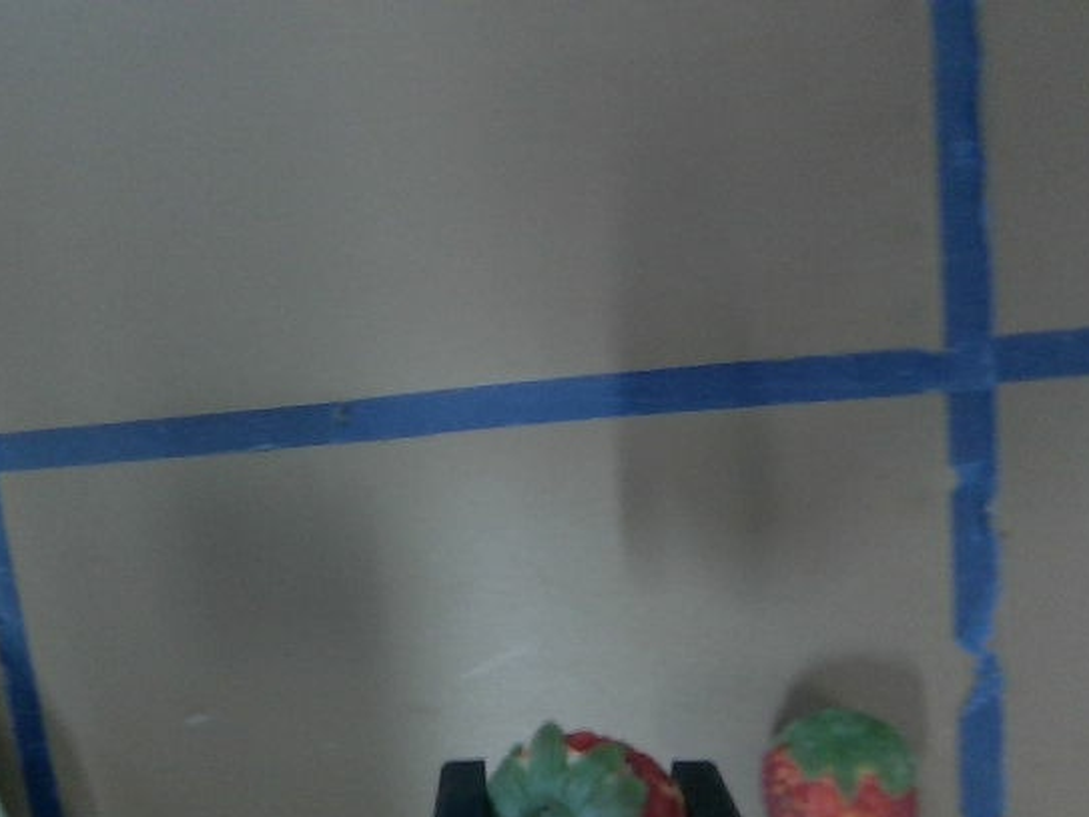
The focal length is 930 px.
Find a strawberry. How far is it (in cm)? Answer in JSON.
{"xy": [837, 767], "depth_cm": 18.6}
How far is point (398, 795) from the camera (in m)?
0.23
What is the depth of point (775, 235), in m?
0.19
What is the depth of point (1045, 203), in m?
0.18
